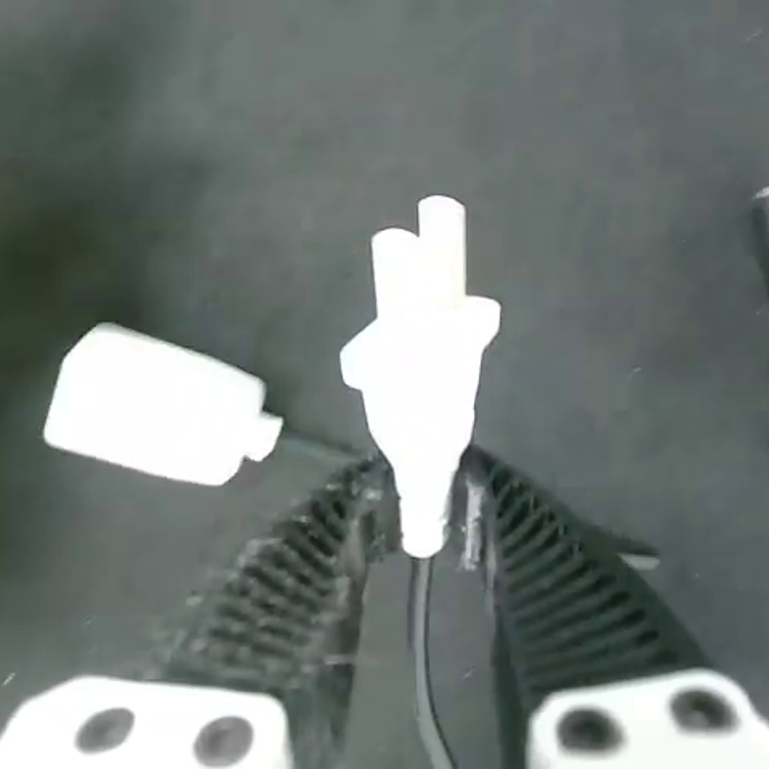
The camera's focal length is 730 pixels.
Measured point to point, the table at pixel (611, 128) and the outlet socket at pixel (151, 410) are 14.1 centimetres apart.
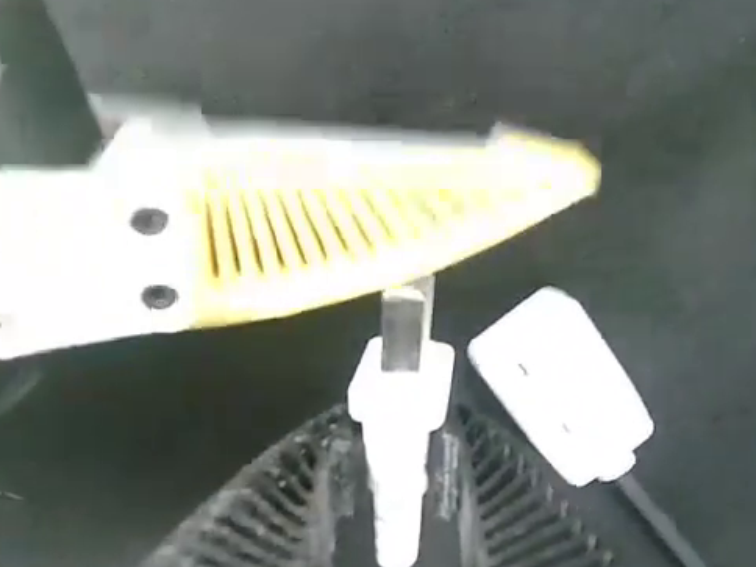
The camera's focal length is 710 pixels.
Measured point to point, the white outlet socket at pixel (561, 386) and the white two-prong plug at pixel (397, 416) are 7.5 centimetres apart.
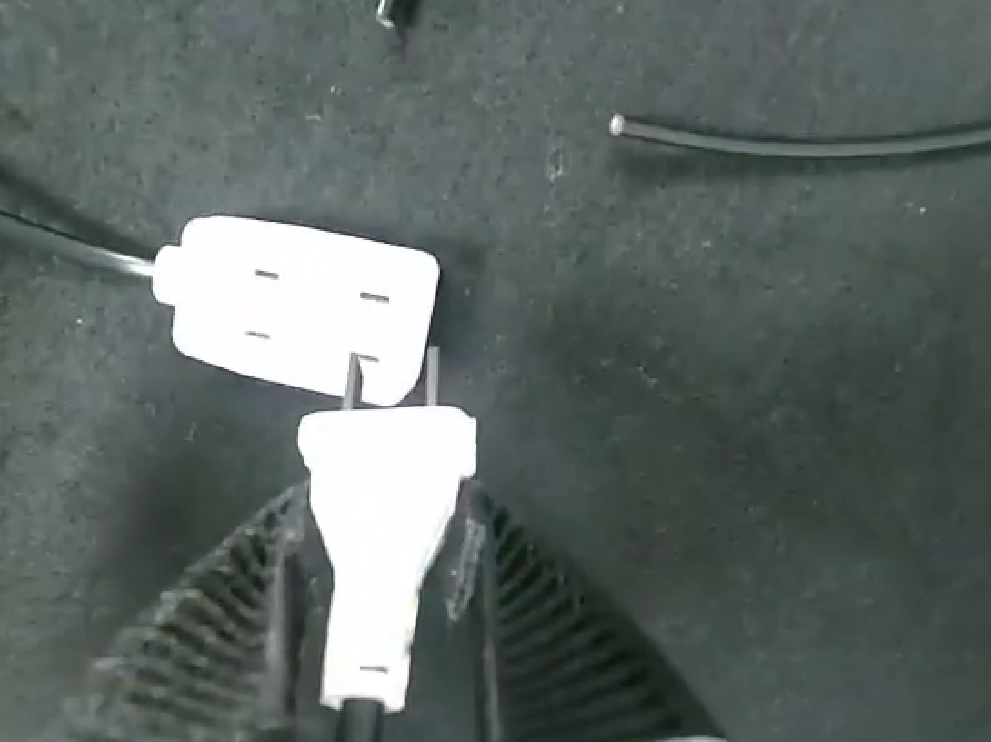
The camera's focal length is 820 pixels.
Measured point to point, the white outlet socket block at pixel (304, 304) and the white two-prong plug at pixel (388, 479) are 5.7 centimetres apart.
